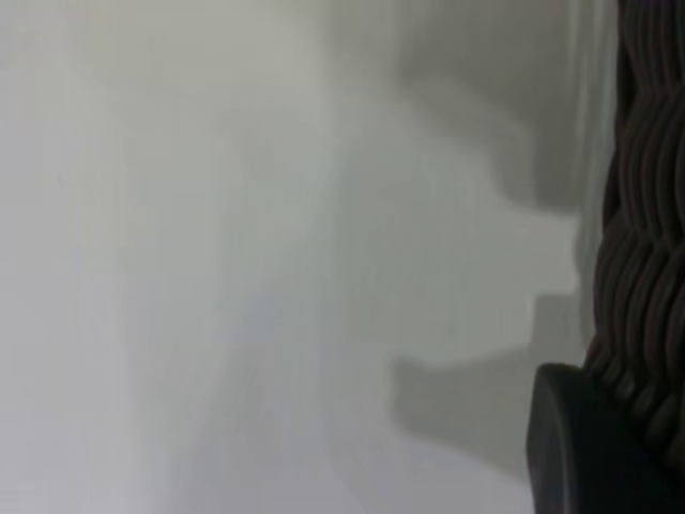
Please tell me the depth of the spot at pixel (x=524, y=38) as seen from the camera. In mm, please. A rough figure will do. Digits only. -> 187
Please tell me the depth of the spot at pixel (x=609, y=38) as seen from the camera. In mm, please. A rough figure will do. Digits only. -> 179
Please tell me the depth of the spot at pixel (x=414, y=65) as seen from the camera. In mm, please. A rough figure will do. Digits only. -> 199
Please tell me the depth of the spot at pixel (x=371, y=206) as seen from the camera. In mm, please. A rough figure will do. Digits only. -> 210
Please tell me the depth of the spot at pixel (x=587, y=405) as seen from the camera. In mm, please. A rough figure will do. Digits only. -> 109
